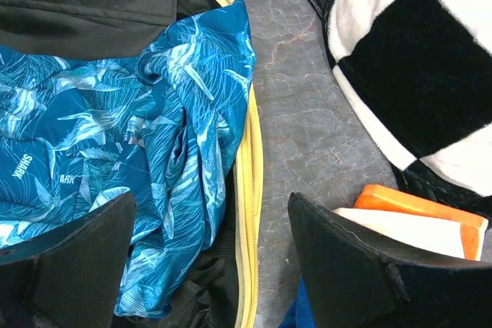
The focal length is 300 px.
Compared with the jaws, the blue garment at pixel (77, 131) is off to the left.
In the pointing direction, the distance still to close between the jaws and the blue garment at pixel (77, 131) is 13 cm.
